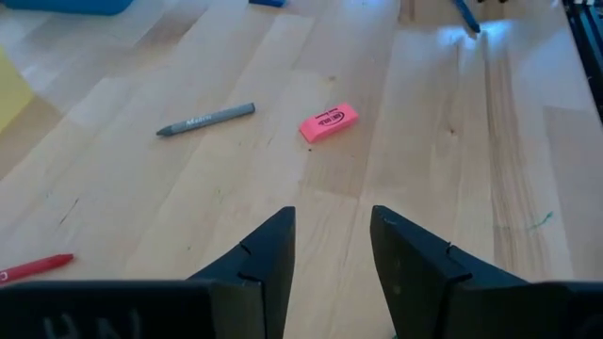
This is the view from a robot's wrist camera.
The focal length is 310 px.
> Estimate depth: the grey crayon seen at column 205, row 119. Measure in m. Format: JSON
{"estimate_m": 0.274}
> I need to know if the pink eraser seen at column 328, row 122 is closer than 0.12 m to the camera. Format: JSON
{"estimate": false}
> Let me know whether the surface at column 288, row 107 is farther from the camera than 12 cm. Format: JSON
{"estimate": true}
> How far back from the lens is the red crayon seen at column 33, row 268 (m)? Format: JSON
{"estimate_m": 0.204}
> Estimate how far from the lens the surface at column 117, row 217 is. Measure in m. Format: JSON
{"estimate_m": 0.227}
